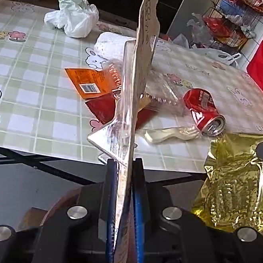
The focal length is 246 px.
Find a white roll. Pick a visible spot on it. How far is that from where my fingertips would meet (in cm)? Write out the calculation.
Where the fingertips would meet: at (122, 165), depth: about 13.1 cm
White roll: at (108, 42), depth: about 50.4 cm
Forward = object depth - fingertip depth = 50.4 - 13.1 = 37.3 cm
Right of the fingertips: about -2.8 cm
Down from the fingertips: about -15.9 cm
Distance = sqrt(forward^2 + right^2 + down^2) = sqrt(37.3^2 + (-2.8)^2 + (-15.9)^2) = 40.6 cm
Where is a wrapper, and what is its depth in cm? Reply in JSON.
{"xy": [236, 188], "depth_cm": 22.6}
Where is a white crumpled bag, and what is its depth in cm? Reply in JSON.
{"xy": [73, 17], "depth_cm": 55.1}
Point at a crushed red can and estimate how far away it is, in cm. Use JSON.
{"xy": [204, 108], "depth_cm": 49.2}
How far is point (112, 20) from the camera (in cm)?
226.6
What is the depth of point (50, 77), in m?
0.443
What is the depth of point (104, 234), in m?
0.073
